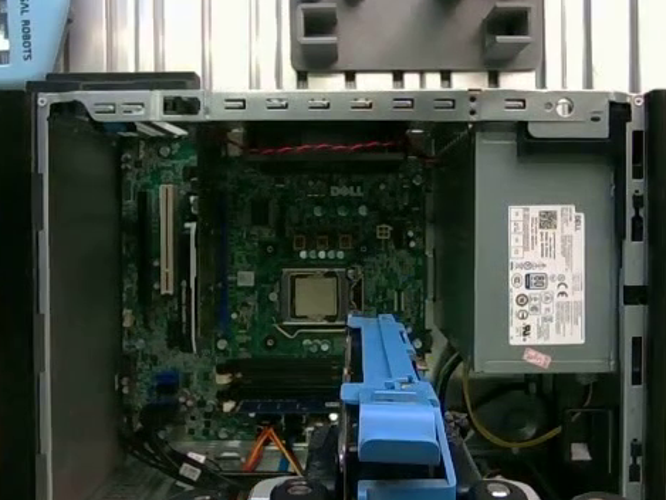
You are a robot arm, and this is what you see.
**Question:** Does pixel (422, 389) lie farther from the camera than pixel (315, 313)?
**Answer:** No

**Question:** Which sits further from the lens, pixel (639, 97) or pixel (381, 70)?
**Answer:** Pixel (381, 70)

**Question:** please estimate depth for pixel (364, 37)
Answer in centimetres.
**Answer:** 45.1 centimeters

